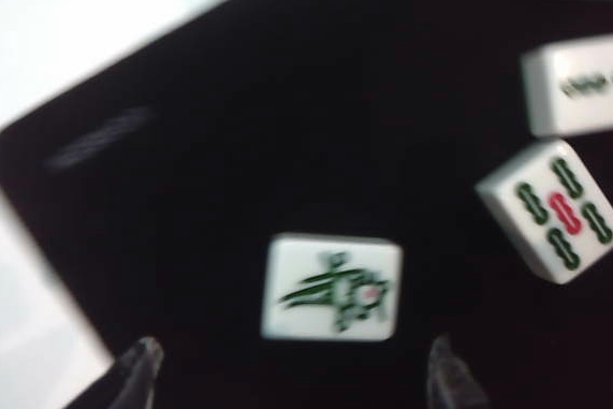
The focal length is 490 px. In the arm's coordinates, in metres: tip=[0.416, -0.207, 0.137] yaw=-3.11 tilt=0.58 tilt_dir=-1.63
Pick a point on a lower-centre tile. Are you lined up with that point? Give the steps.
Lower-centre tile: at (331, 286)
Going straight down, the gripper lands at: (296, 295)
Error right in the picture ≈ 0.012 m
Error up in the picture ≈ 0.003 m
Picture right, in the arm's axes = (cos(yaw), sin(yaw)) = (cos(-3.11), sin(-3.11)) = (-1.000, -0.032)
Picture up, in the arm's axes = (-sin(yaw), cos(yaw)) = (0.032, -1.000)
Move = error right × picture right + error up × picture up = 0.012 × (-1.000, -0.032) + 0.003 × (0.032, -1.000) = (-0.012, -0.003) m
Goal = tip + move = (0.416, -0.207) + (-0.012, -0.003) = (0.404, -0.210) m
Distance to move = √((-0.012)² + (-0.003)²) = 0.012 m
Lined up (within 0.02 m)? 0.012 < 0.02, so yes
